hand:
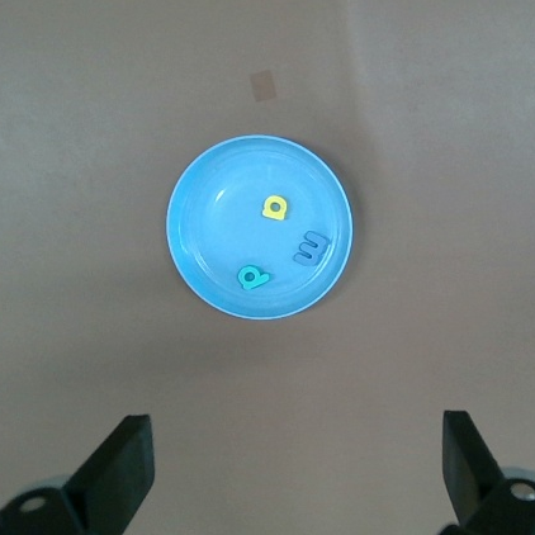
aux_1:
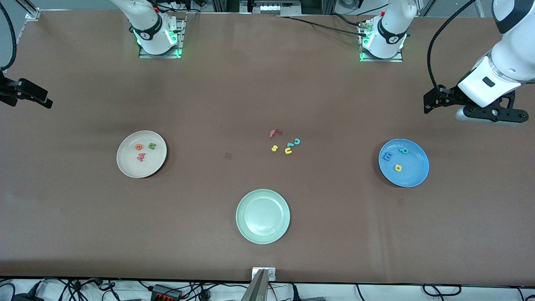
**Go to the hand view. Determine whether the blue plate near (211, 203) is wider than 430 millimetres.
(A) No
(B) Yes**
A

